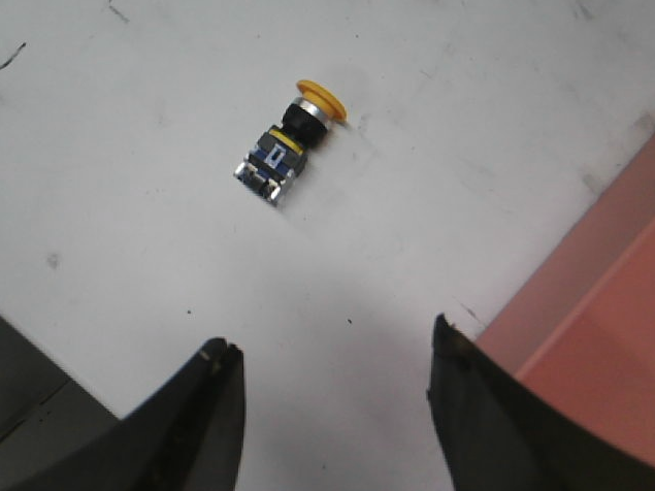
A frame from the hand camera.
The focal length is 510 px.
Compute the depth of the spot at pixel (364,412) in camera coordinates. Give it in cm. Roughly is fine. 34cm
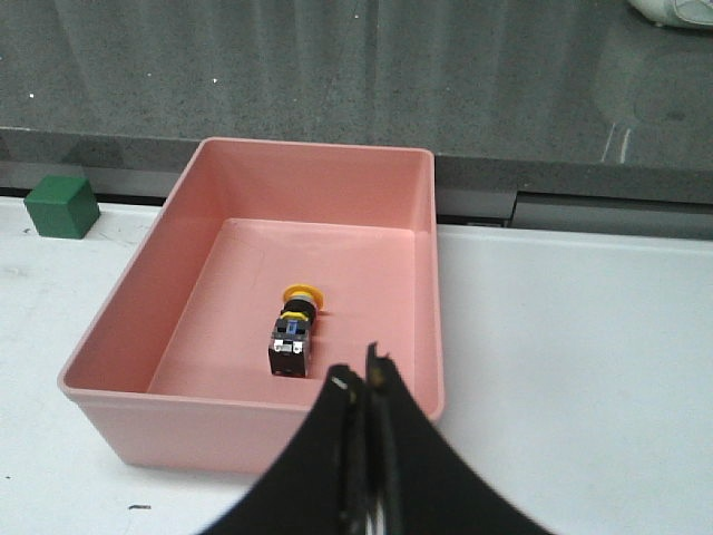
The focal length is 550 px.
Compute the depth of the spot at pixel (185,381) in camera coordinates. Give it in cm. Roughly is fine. 46cm
